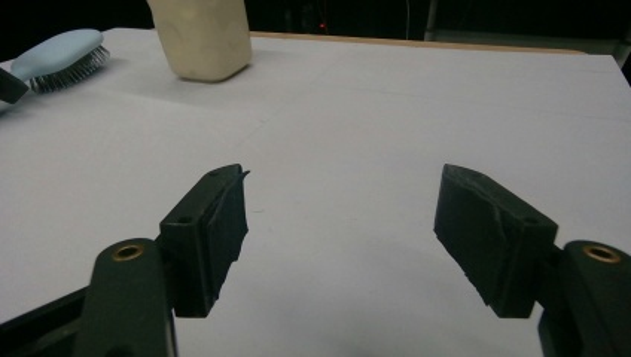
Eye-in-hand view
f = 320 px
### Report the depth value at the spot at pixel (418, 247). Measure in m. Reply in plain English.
From where the picture was taken, the spot at pixel (418, 247) is about 0.167m away.

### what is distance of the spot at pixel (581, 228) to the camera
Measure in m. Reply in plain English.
The distance from the camera to the spot at pixel (581, 228) is 0.170m.

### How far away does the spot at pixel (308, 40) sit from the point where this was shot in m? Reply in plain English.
From the viewpoint of this photo, the spot at pixel (308, 40) is 0.475m away.

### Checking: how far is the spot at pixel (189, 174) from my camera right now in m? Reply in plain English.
The spot at pixel (189, 174) appears at a camera distance of 0.230m.

